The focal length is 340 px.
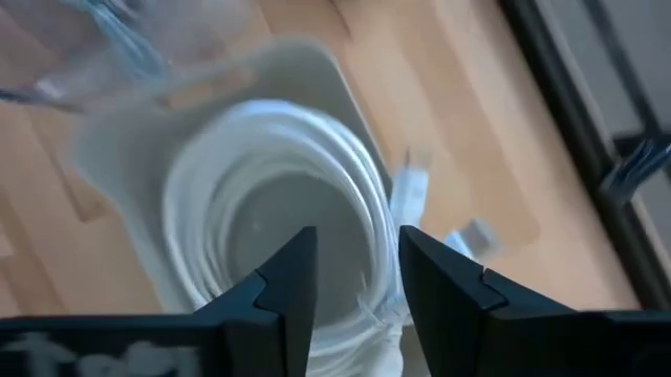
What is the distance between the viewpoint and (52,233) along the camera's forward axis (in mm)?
228

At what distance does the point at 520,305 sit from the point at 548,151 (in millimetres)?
264

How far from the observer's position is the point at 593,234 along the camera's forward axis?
0.279 meters

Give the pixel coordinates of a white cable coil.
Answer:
(279,199)

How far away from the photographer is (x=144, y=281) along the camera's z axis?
0.233m

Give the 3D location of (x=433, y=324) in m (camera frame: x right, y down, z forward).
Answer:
(0.025, 0.035, 0.086)

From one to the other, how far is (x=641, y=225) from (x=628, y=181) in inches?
1.54

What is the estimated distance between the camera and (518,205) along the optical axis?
10.73 inches

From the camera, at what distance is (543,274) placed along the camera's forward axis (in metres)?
0.272

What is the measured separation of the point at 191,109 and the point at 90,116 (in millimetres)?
68

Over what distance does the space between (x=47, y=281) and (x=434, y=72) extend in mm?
314

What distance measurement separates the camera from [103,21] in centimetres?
22.5

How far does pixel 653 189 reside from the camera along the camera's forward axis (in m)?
0.262

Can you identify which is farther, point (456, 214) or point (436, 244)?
point (456, 214)

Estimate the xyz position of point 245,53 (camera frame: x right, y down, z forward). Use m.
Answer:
(-0.065, -0.099, 0.252)

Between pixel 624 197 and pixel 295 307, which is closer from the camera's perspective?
pixel 295 307

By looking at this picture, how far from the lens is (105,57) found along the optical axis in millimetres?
239

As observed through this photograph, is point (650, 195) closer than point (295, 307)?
No
